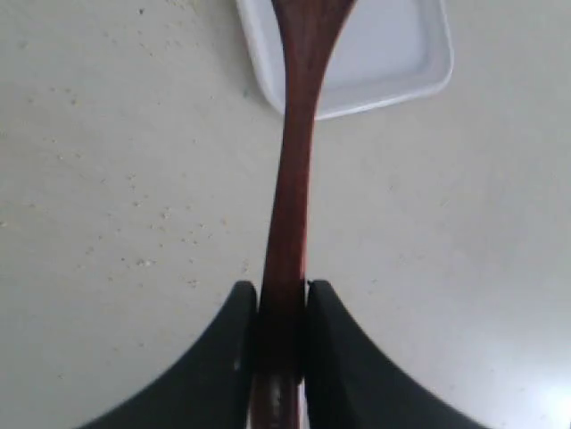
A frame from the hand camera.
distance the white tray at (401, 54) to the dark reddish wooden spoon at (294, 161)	29.4 cm.
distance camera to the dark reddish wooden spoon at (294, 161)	11.0 cm.
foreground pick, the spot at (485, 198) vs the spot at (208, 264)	The spot at (208, 264).
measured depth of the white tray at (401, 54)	36.6 cm.
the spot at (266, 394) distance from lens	10.1 cm.
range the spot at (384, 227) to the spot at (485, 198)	13.2 cm.
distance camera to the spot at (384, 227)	35.2 cm.
